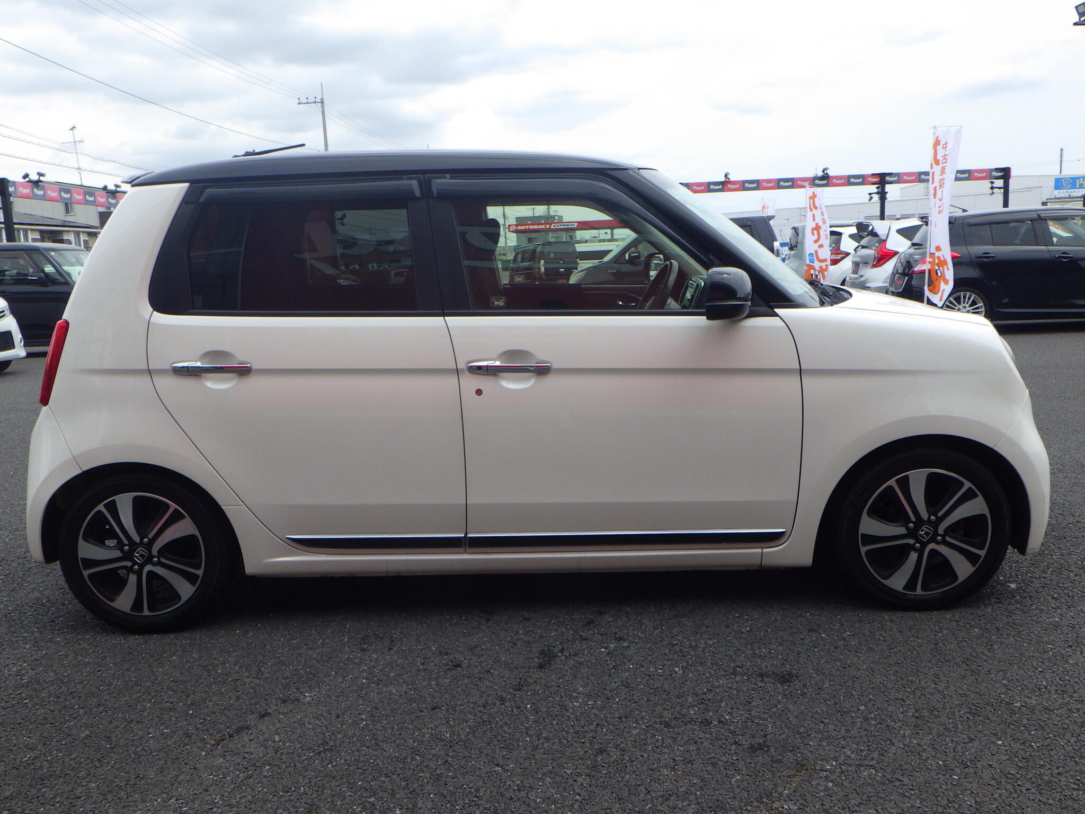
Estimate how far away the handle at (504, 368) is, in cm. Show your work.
Endpoints: (466, 368), (551, 368)
Physical size ≈ 26.3 cm
Size in pixels = 551 − 466 = 85 px
Focal length ≈ 880 px
Distance from the camera = focal length × physical size / size in pixels = 880 × 26.3 / 85 = 272.3 cm
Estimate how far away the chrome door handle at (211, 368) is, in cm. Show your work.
Endpoints: (170, 368), (252, 368)
Physical size ≈ 25.2 cm
Size in pixels = 252 − 170 = 82 px
Distance from the camera = focal length × physical size / size in pixels = 880 × 25.2 / 82 = 270.4 cm
